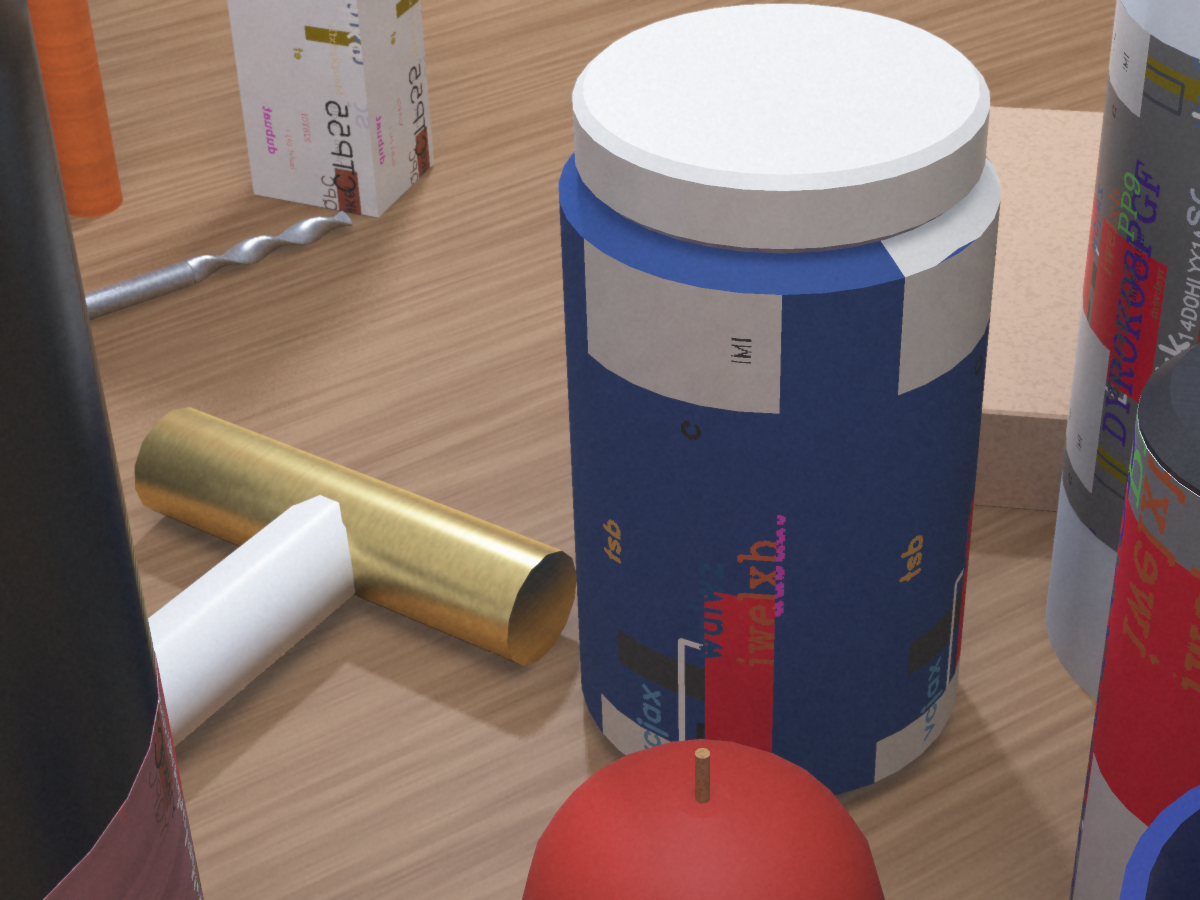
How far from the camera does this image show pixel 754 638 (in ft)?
1.31

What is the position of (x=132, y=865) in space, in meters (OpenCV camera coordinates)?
(-0.049, 0.043, 0.221)

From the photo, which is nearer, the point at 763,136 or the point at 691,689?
the point at 763,136

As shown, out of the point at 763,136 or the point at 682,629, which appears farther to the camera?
the point at 682,629

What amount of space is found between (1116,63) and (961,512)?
3.52 inches

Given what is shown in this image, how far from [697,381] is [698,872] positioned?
8.5 centimetres

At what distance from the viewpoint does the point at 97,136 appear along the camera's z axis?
63.6 cm

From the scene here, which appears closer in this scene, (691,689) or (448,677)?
(691,689)

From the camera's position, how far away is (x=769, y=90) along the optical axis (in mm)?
376

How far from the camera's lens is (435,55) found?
2.424ft

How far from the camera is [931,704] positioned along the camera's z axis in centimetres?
42.9

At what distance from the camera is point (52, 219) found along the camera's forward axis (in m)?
0.19

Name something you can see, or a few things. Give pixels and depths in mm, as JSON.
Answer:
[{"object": "jar", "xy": [777, 380], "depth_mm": 367}]

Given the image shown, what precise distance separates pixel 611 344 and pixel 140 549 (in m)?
0.18

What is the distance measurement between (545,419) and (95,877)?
343mm

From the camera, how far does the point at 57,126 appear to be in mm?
632

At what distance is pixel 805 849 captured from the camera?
0.35 metres

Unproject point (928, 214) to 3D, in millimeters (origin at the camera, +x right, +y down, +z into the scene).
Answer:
(56, -40, 361)
